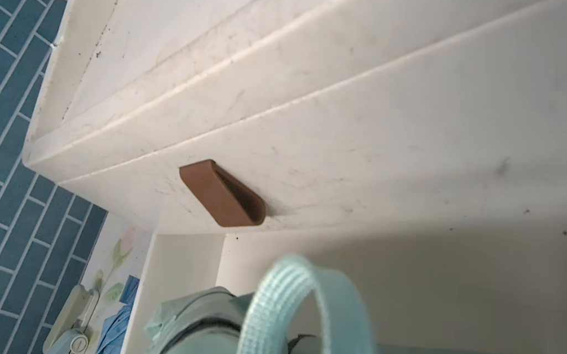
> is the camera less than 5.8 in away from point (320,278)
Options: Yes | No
Yes
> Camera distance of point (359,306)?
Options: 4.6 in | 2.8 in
2.8 in
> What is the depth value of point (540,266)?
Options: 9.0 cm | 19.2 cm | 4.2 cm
19.2 cm
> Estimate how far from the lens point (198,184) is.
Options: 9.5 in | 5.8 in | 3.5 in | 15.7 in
5.8 in
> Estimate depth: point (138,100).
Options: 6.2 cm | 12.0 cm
12.0 cm
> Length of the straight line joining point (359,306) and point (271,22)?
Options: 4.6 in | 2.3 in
2.3 in
